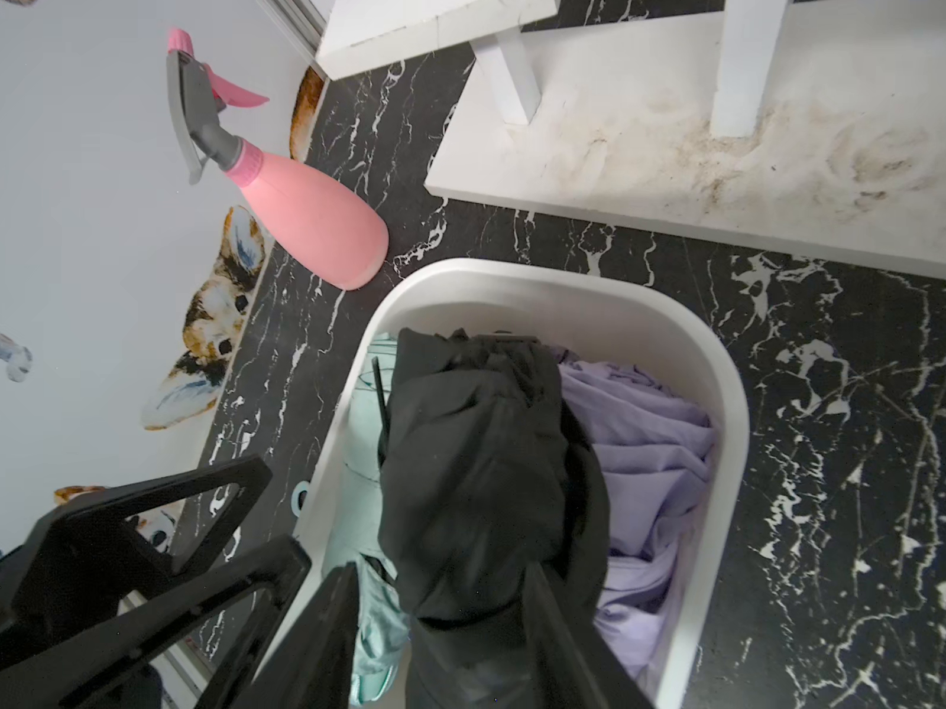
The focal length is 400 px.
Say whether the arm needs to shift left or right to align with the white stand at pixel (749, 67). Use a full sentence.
To grasp the white stand at pixel (749, 67), the jaws have to slide right.
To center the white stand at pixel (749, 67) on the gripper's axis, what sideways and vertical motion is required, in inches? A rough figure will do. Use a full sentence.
To center the white stand at pixel (749, 67) on the tool axis, the gripper moves 7 inches right and 5 inches up.
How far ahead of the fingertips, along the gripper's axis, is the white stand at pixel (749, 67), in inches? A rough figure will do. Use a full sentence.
The gripper's remaining advance to be level with the white stand at pixel (749, 67) is 8 inches.
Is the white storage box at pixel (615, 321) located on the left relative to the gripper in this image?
no
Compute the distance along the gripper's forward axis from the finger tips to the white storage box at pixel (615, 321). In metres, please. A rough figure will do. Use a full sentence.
The along-axis distance from the fingertips to the white storage box at pixel (615, 321) works out to 0.09 metres.
